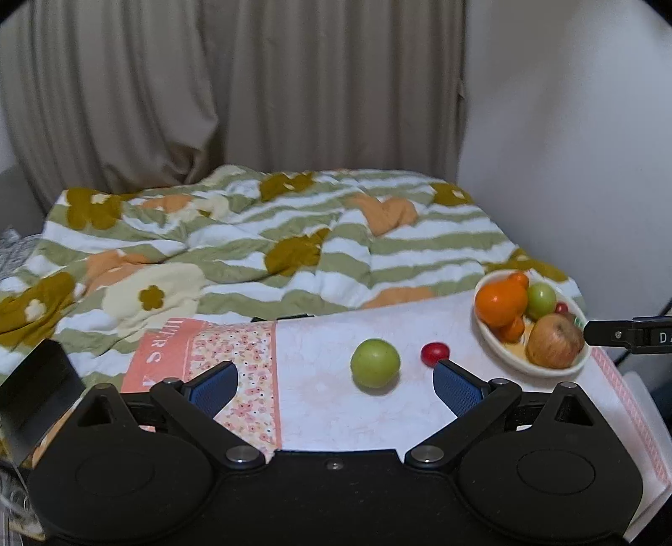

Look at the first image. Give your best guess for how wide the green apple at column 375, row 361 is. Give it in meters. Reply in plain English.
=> The green apple at column 375, row 361: about 0.052 m.
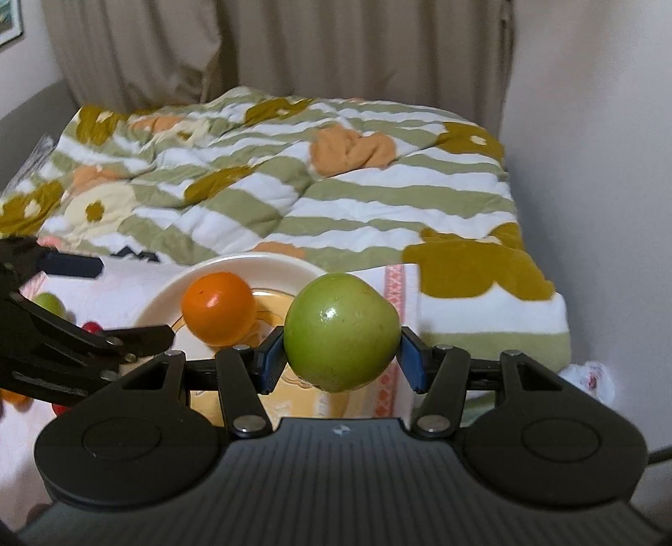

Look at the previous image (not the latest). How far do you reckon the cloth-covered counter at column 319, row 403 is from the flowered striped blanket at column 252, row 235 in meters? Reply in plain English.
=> roughly 0.658 m
